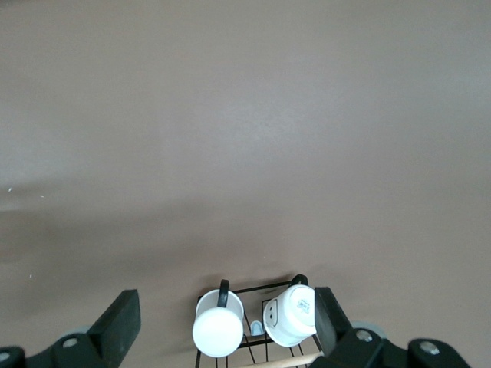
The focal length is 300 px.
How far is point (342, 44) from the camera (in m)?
0.622
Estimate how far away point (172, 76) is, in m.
0.605
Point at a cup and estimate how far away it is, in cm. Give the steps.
Position in the image: (217, 327)
Endpoints: (196, 317), (242, 319)
Span in the image = √((242 - 196)² + (319 - 317)²) = 46 px
True span ≈ 8.4 cm
Distance = focal length · true span / span in the image = 300 · 8.4 / 46 = 54.8 cm
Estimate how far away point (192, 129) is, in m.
0.619
